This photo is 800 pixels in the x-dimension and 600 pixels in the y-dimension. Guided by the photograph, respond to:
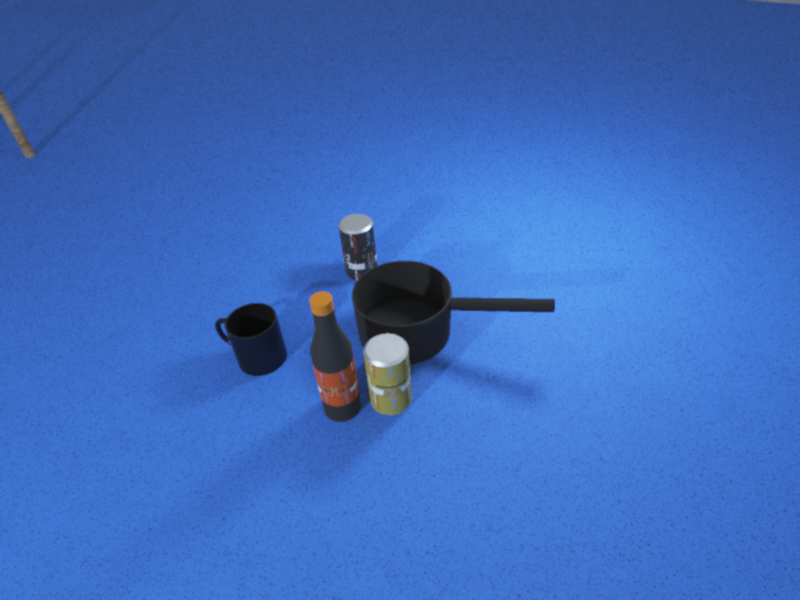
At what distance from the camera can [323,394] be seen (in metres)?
0.837

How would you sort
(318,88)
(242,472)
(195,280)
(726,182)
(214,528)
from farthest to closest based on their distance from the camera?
(318,88), (726,182), (195,280), (242,472), (214,528)

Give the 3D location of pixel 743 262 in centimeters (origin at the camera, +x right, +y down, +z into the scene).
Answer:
(67.5, -7.4, 110.0)

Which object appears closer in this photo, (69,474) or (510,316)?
(69,474)

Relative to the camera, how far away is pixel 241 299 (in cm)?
110.2

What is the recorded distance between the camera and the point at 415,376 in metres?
0.932

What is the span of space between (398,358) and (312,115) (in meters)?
1.169

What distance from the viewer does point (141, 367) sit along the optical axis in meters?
0.982

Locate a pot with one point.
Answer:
[419,301]

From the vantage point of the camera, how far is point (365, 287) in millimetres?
1005

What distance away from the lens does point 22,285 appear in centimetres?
117.6

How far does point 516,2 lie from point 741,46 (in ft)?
3.216

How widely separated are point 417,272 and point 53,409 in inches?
25.71

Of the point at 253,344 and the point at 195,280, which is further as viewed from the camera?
the point at 195,280

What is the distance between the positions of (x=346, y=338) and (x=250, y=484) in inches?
9.88

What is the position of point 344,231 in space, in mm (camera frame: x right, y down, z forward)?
(-104, -128, 1048)

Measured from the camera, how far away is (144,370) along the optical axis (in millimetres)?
976

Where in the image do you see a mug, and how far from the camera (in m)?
(258, 348), 0.910 m

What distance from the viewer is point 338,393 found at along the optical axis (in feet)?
2.707
